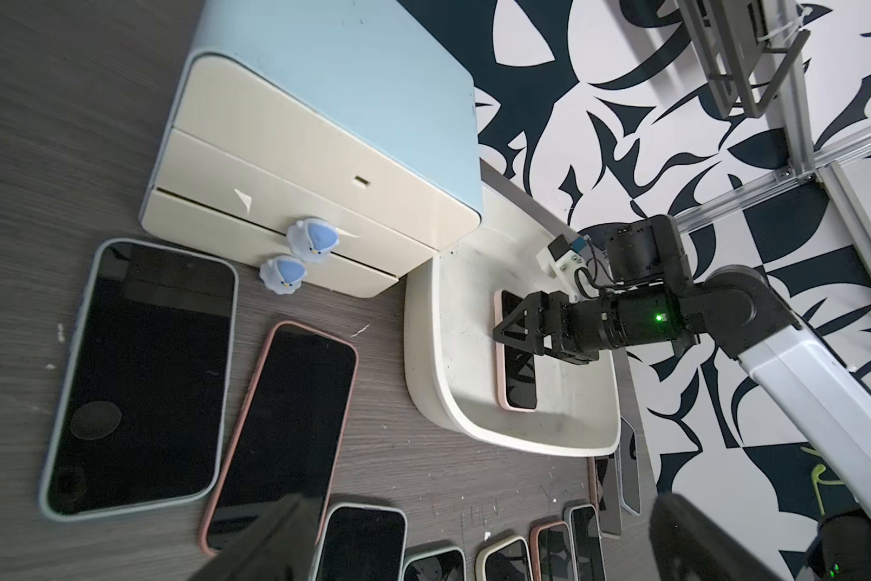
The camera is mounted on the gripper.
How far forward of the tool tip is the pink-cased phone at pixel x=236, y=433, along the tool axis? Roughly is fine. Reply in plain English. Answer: For the fingertips to be even with the pink-cased phone at pixel x=236, y=433, the arm must advance 12 centimetres.
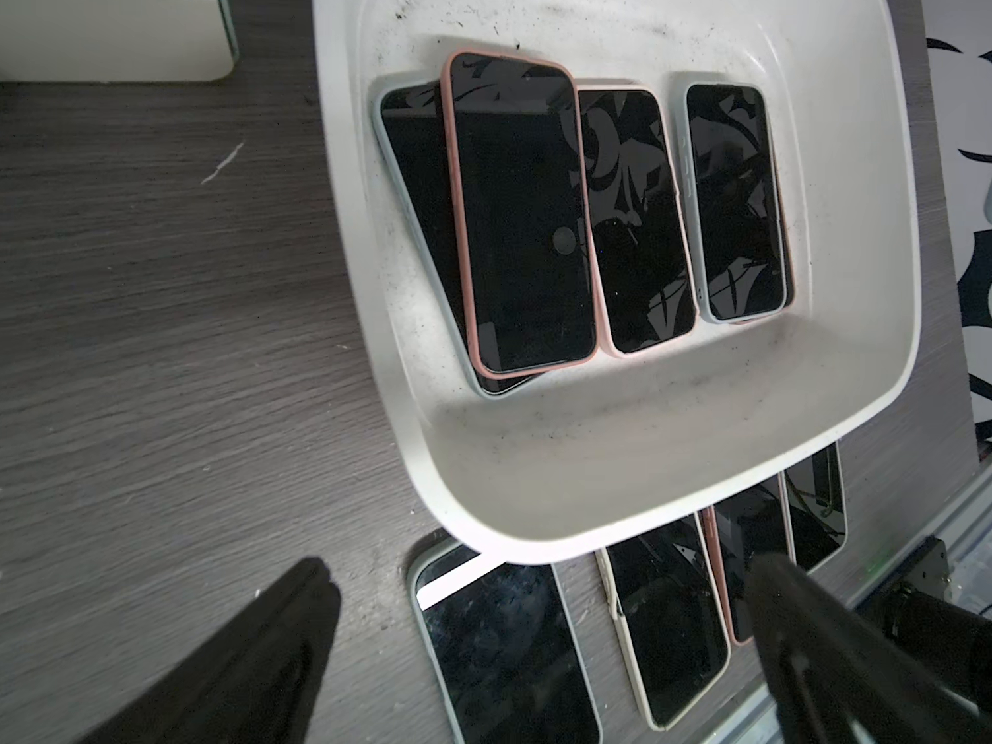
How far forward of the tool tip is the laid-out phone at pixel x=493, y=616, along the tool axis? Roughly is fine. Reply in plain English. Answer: For the fingertips to be even with the laid-out phone at pixel x=493, y=616, the arm must advance 8 centimetres.
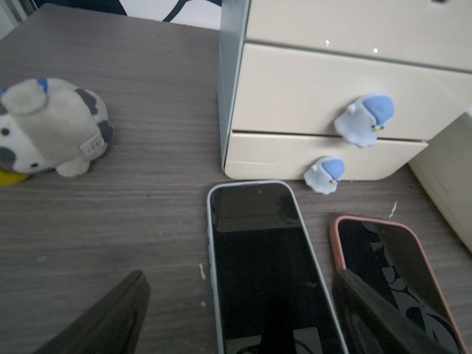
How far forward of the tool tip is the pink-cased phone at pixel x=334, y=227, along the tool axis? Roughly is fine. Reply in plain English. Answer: For the fingertips to be even with the pink-cased phone at pixel x=334, y=227, the arm must advance 6 centimetres.
